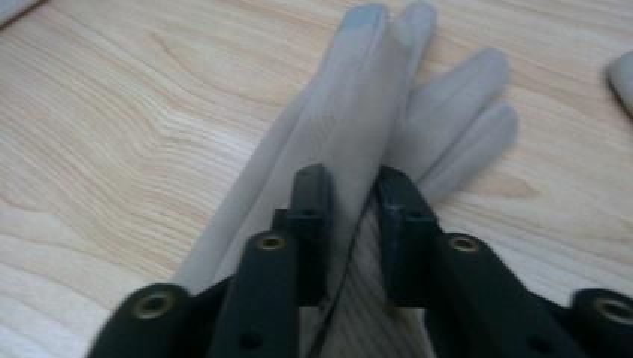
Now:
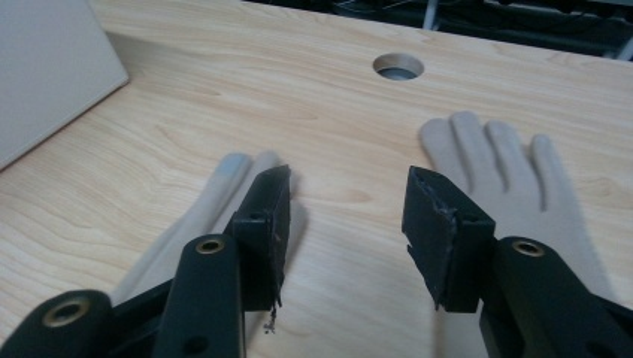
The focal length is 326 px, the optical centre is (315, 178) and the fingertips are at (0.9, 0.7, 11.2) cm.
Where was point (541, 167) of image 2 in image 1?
out of view
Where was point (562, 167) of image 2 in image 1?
out of view
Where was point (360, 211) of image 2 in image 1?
[519, 215]
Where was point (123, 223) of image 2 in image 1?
[93, 205]
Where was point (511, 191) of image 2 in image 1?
out of view
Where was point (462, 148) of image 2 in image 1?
out of view
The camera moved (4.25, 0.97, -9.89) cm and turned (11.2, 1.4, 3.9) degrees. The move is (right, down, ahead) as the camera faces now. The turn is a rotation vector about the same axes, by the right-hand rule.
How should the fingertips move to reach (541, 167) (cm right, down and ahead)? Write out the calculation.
Same point in image 1: out of view, so can't triangulate
Depth ≈ 20.6 cm
Right of the camera = (x - centre x) · depth / focal length = (541 - 315) · 20.6 / 326 = 14.3 cm
Down from the camera = (y - centre y) · depth / focal length = (167 - 178) · 20.6 / 326 = -0.7 cm
From the fingertips = (right, down, depth) - fingertips = (14.3, -0.7, 20.6) - (0.9, 0.7, 11.2) = (13.4, -1.4, 9.4) cm
Would closing now pinch that exact spot? no
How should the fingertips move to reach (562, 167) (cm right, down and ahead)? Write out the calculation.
Same point in image 1: out of view, so can't triangulate
Depth ≈ 21.0 cm
Right of the camera ≈ 16.1 cm
Down from the camera ≈ -0.7 cm
From the fingertips = (right, down, depth) - fingertips = (16.1, -0.7, 21.0) - (0.9, 0.7, 11.2) = (15.2, -1.4, 9.8) cm
Would closing now pinch that exact spot? no
